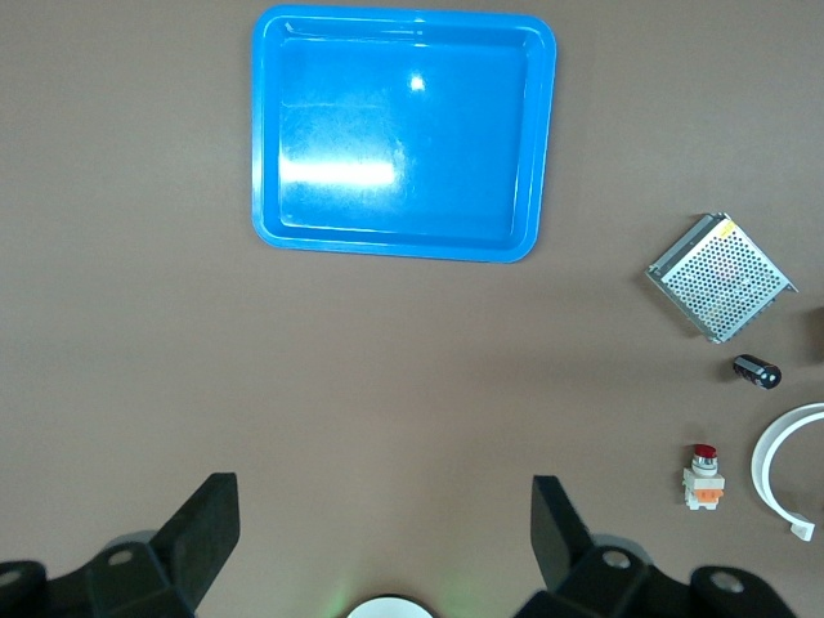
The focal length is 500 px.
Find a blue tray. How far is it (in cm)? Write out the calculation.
Position in the image: (402, 121)
Edge pixels: (253, 124), (546, 140)
Apparent size = √((546 − 253)² + (140 − 124)²) = 293 px
Actual size ≈ 33.2 cm
Distance = focal length × actual size ÷ apparent size = 500 × 33.2 ÷ 293 = 56.7 cm
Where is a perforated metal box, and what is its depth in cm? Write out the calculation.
Position in the image: (713, 273)
Edge pixels: (681, 238), (755, 317)
Apparent size = √((755 − 681)² + (317 − 238)²) = 108 px
Actual size ≈ 12.3 cm
Distance = focal length × actual size ÷ apparent size = 500 × 12.3 ÷ 108 = 56.9 cm
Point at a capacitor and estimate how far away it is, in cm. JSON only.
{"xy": [751, 367], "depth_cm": 58.5}
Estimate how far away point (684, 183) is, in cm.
58.1
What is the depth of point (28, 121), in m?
0.597
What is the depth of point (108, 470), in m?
0.683
